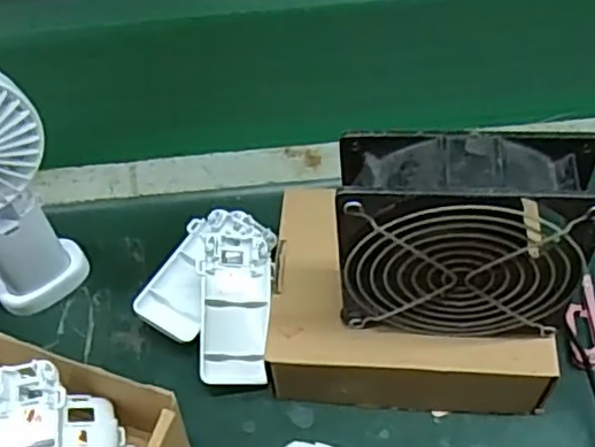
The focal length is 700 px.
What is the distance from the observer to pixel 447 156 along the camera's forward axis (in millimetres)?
318

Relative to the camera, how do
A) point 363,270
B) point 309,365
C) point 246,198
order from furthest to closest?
1. point 246,198
2. point 309,365
3. point 363,270

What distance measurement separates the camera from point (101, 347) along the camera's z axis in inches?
17.96

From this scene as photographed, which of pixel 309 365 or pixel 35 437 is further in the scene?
pixel 309 365

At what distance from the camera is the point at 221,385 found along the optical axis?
1.378ft

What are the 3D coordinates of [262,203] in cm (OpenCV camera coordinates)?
(-2.6, -1.4, 51.8)

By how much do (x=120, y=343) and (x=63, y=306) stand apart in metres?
0.05

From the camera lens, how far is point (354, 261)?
0.34 m

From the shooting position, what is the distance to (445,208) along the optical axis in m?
0.31

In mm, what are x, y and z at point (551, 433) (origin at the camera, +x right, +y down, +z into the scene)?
(151, 125, 406)

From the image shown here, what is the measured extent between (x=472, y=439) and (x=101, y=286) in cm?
26.6

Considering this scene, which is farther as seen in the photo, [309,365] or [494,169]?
[309,365]

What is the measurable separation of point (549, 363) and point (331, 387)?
12.4 centimetres

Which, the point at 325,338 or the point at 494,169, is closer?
the point at 494,169

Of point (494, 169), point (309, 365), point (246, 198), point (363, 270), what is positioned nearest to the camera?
point (494, 169)

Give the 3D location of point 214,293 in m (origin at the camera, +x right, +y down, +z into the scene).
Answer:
(-0.053, 0.045, 0.440)

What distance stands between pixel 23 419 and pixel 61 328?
0.346 ft

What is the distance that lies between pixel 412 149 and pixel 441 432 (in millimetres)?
183

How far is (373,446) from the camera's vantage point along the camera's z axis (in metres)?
0.41

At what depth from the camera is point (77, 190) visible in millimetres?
532

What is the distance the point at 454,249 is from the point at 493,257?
20 millimetres

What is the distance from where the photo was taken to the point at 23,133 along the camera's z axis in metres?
0.38

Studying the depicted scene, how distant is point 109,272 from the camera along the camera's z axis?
0.49m
